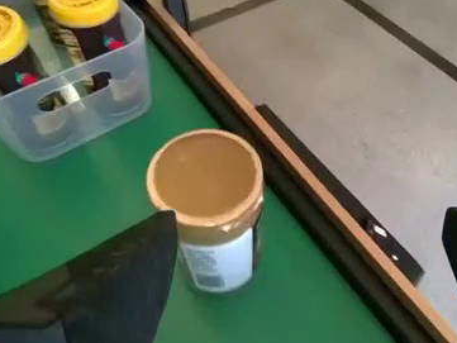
> Can the hand, opened 1 in, get around the tan lid? Format: JSON
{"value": false}
> depth from camera for the tan lid
I need it in inches. Format: JSON
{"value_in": 7.6}
